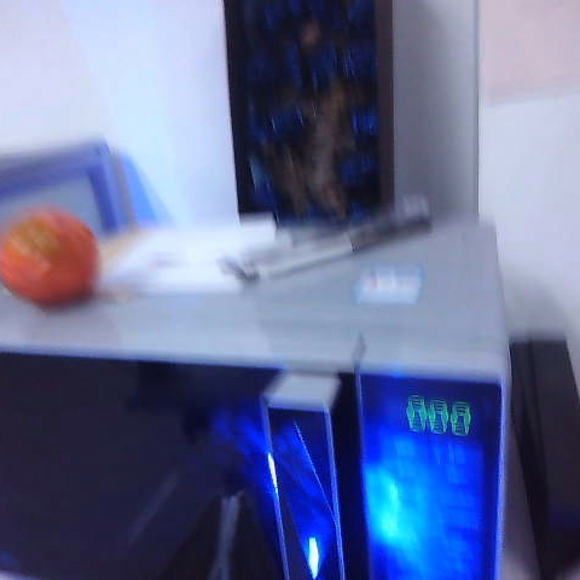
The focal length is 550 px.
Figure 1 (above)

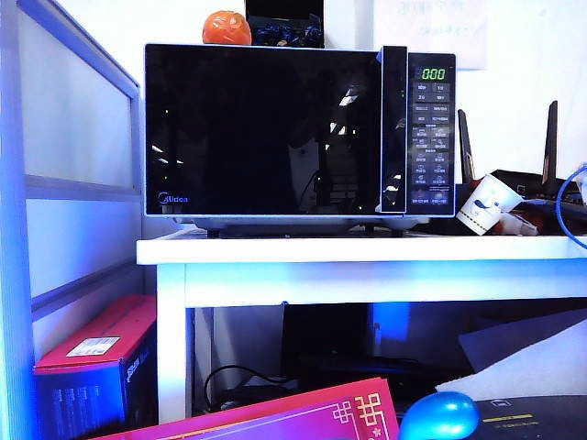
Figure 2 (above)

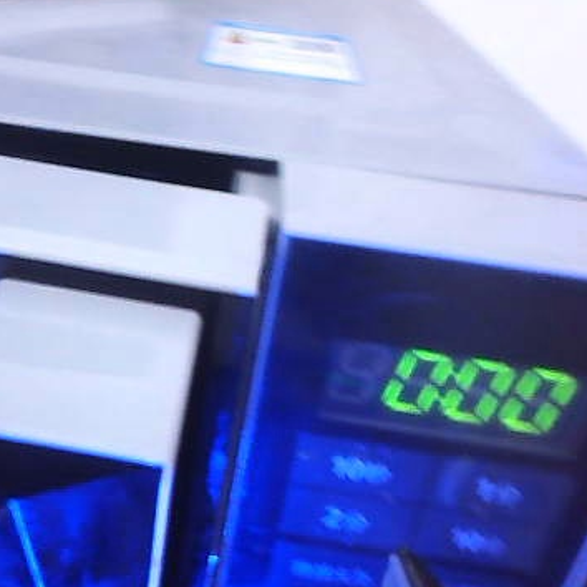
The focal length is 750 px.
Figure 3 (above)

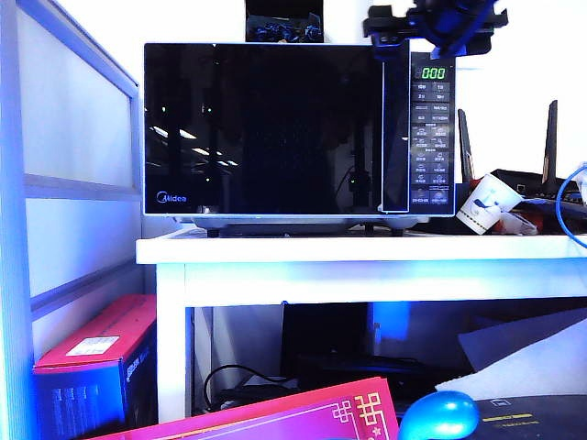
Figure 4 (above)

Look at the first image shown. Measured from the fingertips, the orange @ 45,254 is 368 mm away.
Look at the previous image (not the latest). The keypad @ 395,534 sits 89 mm from the gripper's fingertips.
